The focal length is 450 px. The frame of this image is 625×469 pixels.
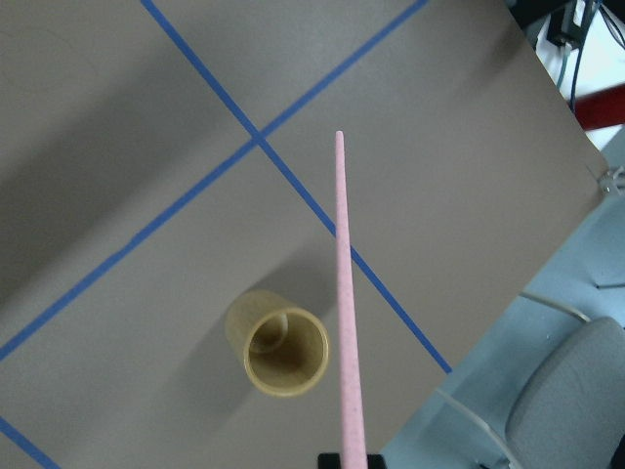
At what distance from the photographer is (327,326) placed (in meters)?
0.566

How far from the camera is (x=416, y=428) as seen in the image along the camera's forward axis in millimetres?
1611

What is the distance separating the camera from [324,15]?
552mm

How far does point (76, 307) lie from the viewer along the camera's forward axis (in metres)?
0.475

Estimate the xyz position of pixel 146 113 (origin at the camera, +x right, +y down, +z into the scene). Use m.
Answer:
(-0.181, -0.130, 0.492)

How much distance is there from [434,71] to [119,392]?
54.9 centimetres

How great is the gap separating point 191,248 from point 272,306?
0.416 ft

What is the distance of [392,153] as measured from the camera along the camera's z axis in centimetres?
58.6

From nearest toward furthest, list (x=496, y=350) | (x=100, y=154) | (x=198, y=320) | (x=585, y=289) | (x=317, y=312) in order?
(x=100, y=154)
(x=198, y=320)
(x=317, y=312)
(x=496, y=350)
(x=585, y=289)

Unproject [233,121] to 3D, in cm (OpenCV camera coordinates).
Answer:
(-9.2, -12.9, 52.1)

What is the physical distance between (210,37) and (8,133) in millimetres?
232

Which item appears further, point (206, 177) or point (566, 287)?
point (566, 287)

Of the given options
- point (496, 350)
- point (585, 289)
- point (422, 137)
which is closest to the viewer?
point (422, 137)

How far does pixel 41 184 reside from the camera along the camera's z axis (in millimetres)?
462

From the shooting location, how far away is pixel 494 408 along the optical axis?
1737 mm

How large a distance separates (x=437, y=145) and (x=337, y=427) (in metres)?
0.391

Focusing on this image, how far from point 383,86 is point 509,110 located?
200mm

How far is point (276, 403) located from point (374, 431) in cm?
14.0

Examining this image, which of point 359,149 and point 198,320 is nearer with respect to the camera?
point 198,320

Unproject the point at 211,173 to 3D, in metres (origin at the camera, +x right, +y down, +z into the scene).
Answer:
(-0.116, -0.068, 0.515)

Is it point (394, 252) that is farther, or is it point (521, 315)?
point (521, 315)

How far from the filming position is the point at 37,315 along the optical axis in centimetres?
46.3

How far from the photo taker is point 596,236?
185.4 cm
